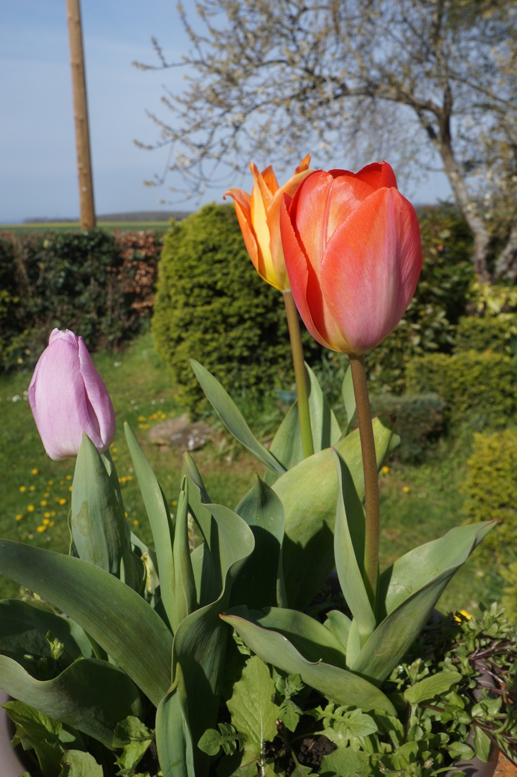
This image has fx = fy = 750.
I'd like to know which is nearer the camera: the tulip bud at (x=350, y=255) or the point at (x=87, y=500). The tulip bud at (x=350, y=255)
What's the distance between the tulip bud at (x=350, y=255) and the tulip stem at (x=368, y=476)? 9.4 cm
Compute the depth of the point at (x=336, y=289) in camera coordinates. 28.1 cm
How far away does the green leaf at (x=155, y=519) sit from the point where this was shot? 34.2 cm
Estimate how far from the lens the point at (x=316, y=485) is. 37.2 cm
i need the depth for the tulip stem at (x=368, y=476) 31.3 cm
From this vantage point, how far off is the point at (x=103, y=543)? 33.0 cm
Can you measure the green leaf at (x=155, y=519) to the point at (x=316, y=485)? 8.2 cm
